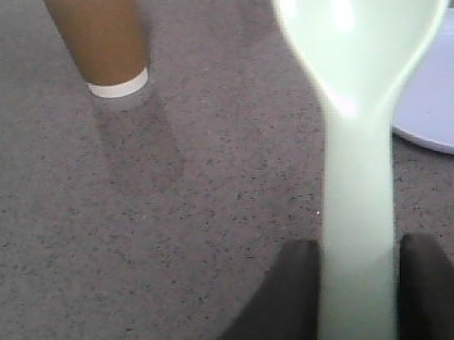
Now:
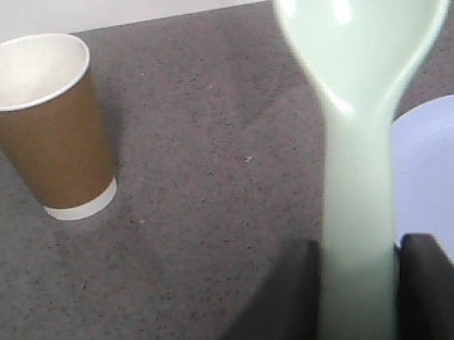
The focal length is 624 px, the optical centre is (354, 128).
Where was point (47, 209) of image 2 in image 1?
[90, 86]
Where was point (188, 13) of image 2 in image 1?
out of view
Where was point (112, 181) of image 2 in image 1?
[144, 70]
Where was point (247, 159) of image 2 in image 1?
[254, 59]
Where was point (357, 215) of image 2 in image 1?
moved
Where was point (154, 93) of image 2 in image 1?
[177, 12]
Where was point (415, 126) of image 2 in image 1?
hidden
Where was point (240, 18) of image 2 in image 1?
out of view
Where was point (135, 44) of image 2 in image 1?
out of view
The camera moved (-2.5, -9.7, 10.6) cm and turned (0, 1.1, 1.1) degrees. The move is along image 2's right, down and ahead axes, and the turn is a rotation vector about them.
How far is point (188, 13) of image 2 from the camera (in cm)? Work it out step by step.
In image 1: out of view, so can't triangulate
Depth by eye ≈ 73.7 cm
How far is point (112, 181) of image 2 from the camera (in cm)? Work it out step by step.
In image 1: (144, 70)
Lens distortion: small
With the camera's turn undone = (144, 70) rotated by (0, -1.1, -1.1) degrees = (129, 74)
Shift in y = 74 − 181 = -107 px
Pixels from centre = 74 − 128 = -54 px
Depth = (focal length × move down − pixels from centre × move ahead) ÷ shift = (624 × (-9.7) − (-54) × 10.6) ÷ (-107) = (-6052.8 − (-572.4)) ÷ (-107) = -5480.4 ÷ (-107) = 51.2 cm
